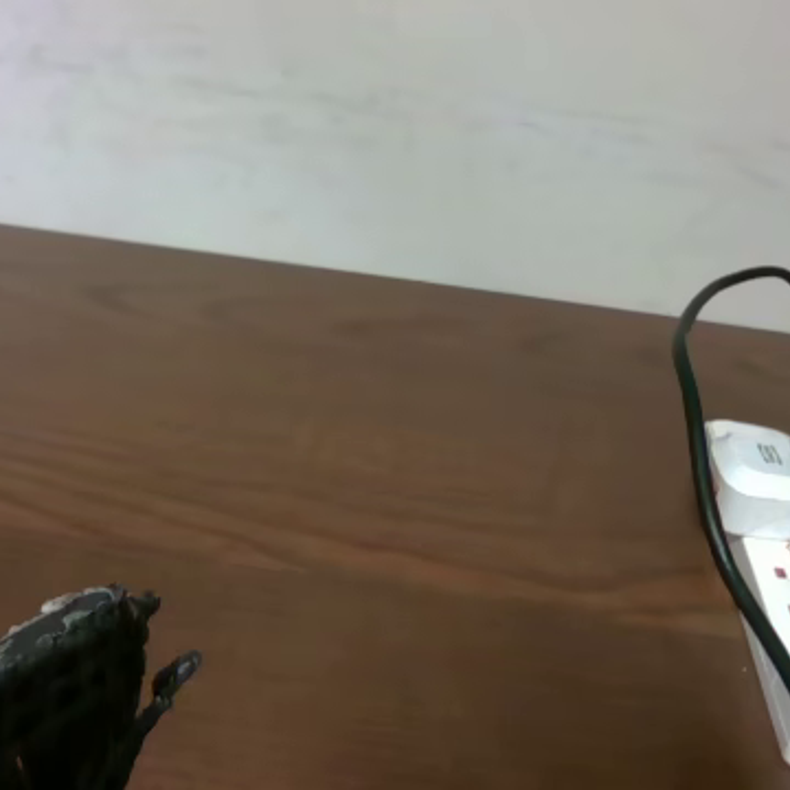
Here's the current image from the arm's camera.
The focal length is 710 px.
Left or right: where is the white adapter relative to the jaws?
right
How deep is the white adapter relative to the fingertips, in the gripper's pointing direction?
21.1 centimetres
